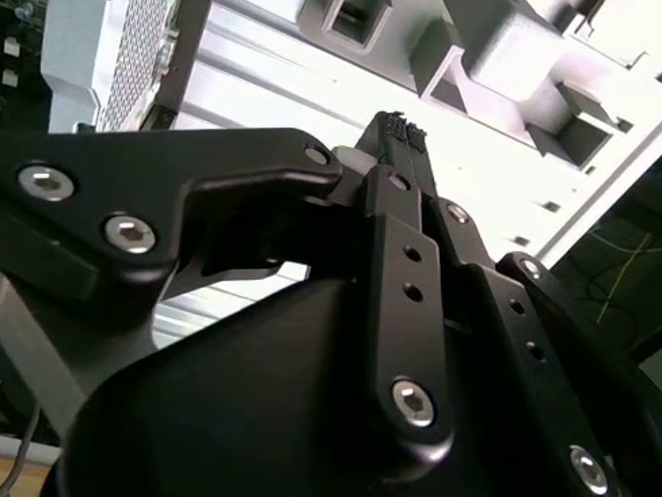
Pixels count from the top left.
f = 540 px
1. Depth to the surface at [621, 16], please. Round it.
31 centimetres
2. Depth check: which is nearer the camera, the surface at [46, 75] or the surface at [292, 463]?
the surface at [292, 463]
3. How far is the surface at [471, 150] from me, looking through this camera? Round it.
39 centimetres
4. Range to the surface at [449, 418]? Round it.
7 centimetres
